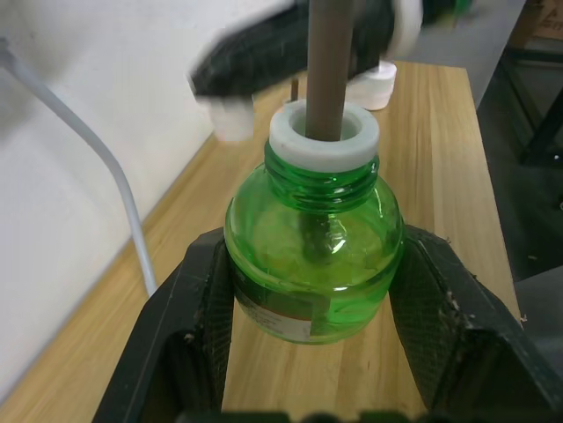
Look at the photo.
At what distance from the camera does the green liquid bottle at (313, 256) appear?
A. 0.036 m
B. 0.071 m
B
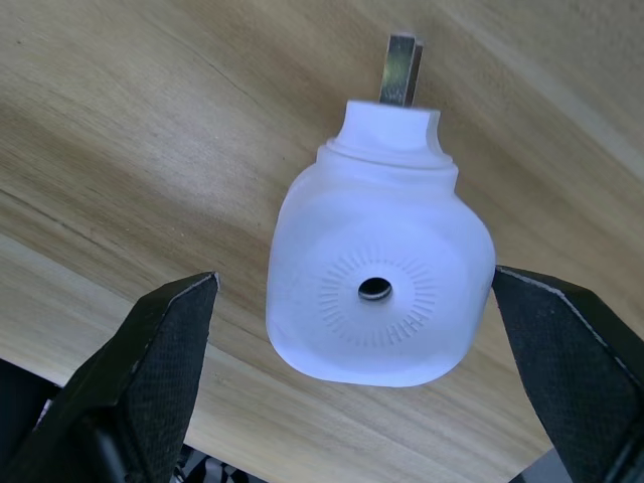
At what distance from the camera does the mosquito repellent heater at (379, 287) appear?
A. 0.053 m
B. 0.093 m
B
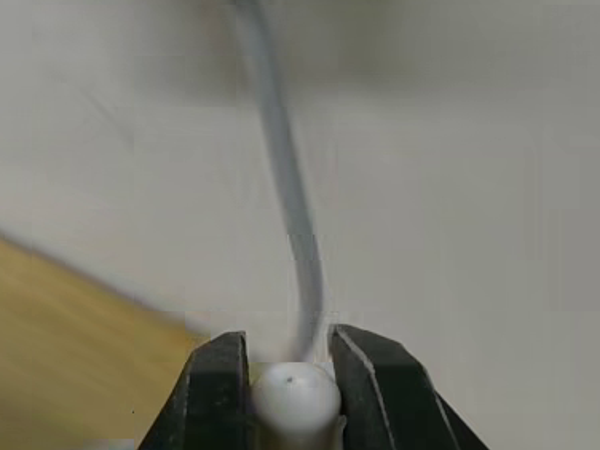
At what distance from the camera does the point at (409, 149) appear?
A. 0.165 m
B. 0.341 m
A
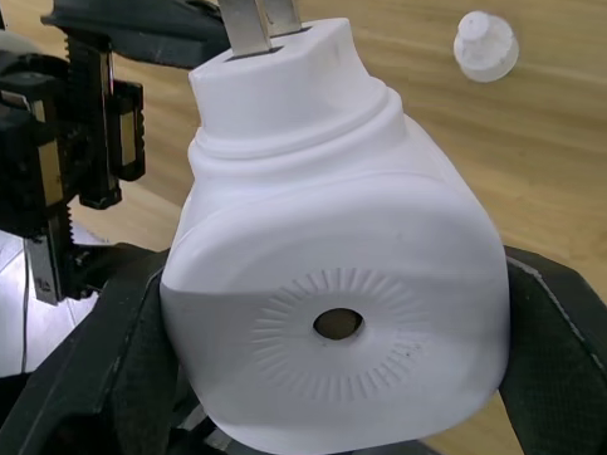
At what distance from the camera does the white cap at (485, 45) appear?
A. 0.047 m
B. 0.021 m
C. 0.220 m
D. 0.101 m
C
